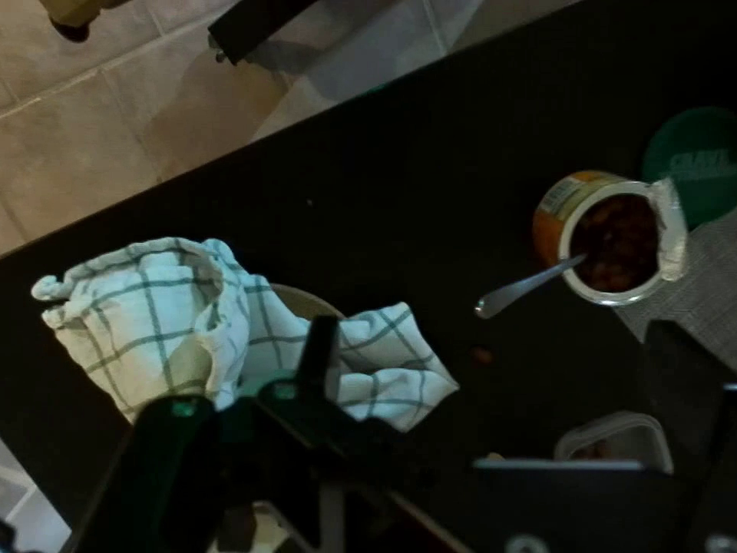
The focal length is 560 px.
the round dish at 302,299 depth (from camera) - 17.1 inches
the green lid at 702,164 depth from viewpoint - 16.2 inches
nearest to cam (the surface at 284,407|the open food can at 556,220) - the surface at 284,407
estimated depth of the foil lid at 670,231 - 14.3 inches
depth at the surface at 531,349 - 18.0 inches
camera depth of the surface at 84,77 - 42.8 inches
